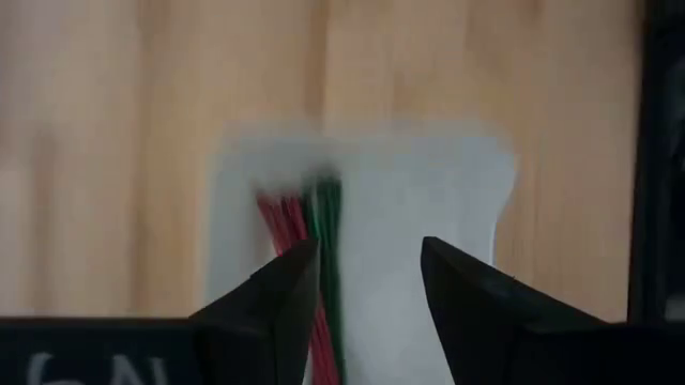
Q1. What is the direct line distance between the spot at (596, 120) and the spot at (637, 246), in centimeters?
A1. 8.6 cm

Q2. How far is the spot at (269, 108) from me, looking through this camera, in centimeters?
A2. 24.7 cm

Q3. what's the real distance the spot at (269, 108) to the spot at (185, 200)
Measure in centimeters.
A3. 9.0 cm

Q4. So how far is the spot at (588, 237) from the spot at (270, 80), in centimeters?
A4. 24.1 cm

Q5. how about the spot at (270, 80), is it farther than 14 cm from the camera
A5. Yes

